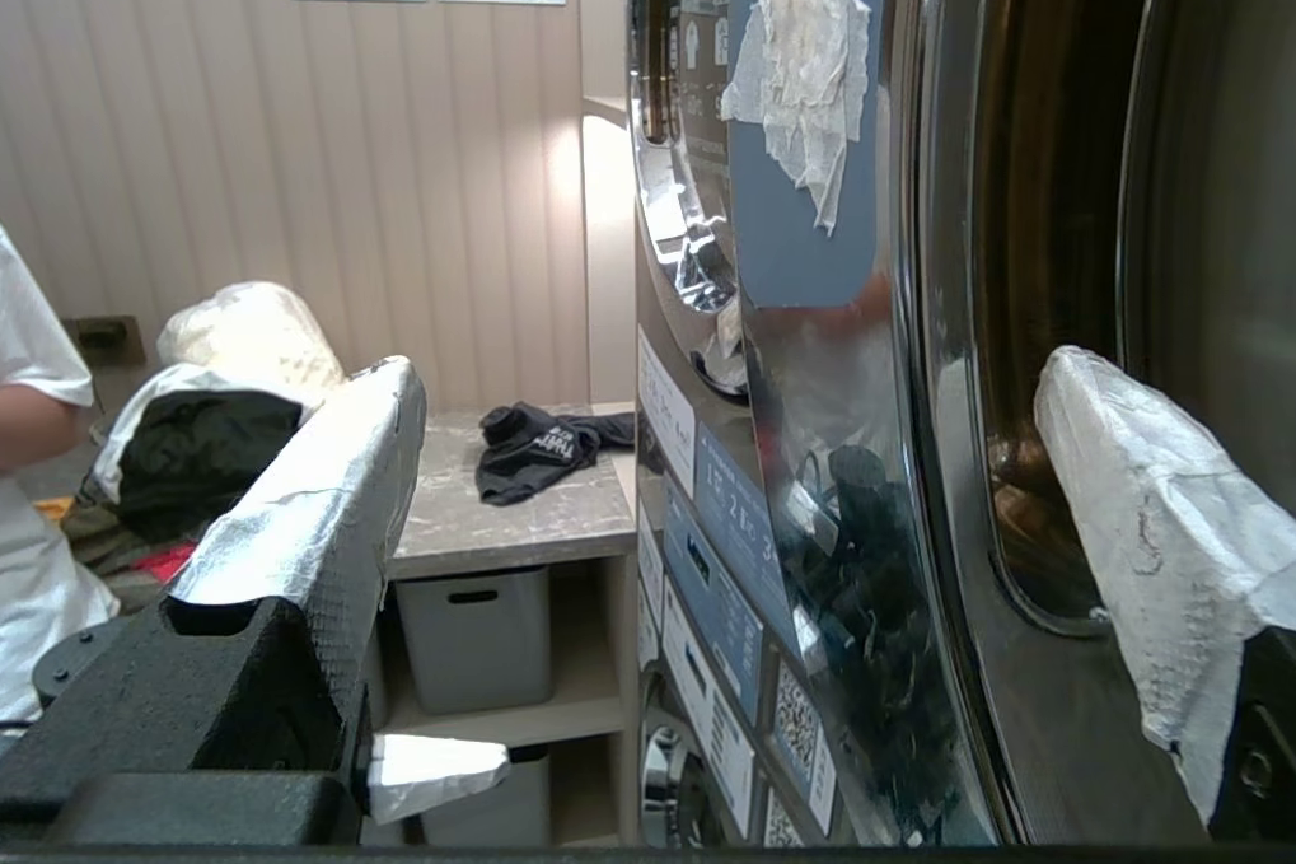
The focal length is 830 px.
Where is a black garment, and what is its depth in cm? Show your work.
Position in the image: (211, 435)
Edges: (128, 527), (246, 391)
Size in pixels = sqrt((246 - 128)**2 + (527 - 391)**2) = 180 px
Actual size ~ 23.0 cm
Distance from the camera = focal length * actual size / size in pixels = 830 * 23.0 / 180 = 106.1 cm
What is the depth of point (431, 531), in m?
1.236
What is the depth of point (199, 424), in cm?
111.6
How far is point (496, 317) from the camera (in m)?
1.529
